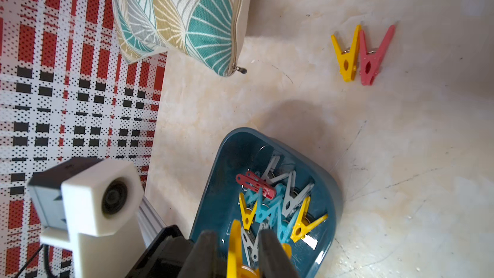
Pushed sideways the short way to the frame's border, which border does the yellow clothespin seen at [346, 59] hit, left or right?
a. right
b. left
Answer: a
Which is horizontally closer to the left edge of the image, the yellow peg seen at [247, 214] or the yellow clothespin seen at [346, 59]?
a. the yellow peg
b. the yellow clothespin
Answer: a
If paint floods the photo upward from the bottom, does the yellow peg stay clear of it longer than the yellow clothespin seen at [346, 59]?
a. no
b. yes
Answer: a
If you spun the picture half a turn, which of the yellow peg or the yellow clothespin seen at [346, 59] would sit higher in the frame?
a. the yellow peg
b. the yellow clothespin
Answer: a
